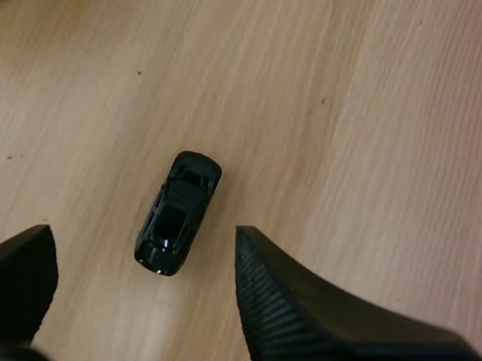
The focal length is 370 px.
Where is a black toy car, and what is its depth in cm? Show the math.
Pixel: (167, 236)
Endpoints: (151, 269), (205, 156)
Size in the image = √((205 - 151)² + (269 - 156)²) = 125 px
True size ≈ 6.5 cm
Depth = focal length × true size / size in the image = 370 × 6.5 / 125 = 19.2 cm
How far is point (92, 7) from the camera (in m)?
0.238
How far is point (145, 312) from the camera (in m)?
0.202
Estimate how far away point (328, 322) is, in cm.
6.2
